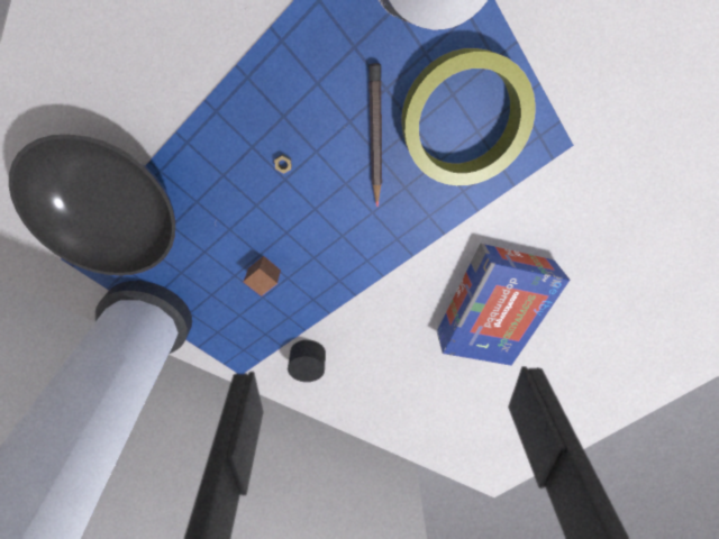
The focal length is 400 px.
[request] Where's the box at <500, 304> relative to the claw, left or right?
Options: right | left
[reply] right
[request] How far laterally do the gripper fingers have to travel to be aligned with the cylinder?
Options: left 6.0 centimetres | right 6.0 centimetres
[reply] left 6.0 centimetres
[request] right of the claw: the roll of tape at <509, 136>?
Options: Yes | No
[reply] Yes
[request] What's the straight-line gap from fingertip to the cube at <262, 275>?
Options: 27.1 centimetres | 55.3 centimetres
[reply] 27.1 centimetres
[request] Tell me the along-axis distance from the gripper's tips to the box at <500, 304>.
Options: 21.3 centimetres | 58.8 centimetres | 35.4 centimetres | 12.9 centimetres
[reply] 21.3 centimetres
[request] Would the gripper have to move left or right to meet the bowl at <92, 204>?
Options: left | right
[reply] left
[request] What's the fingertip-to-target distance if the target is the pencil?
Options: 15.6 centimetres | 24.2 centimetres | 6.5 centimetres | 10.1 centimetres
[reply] 24.2 centimetres
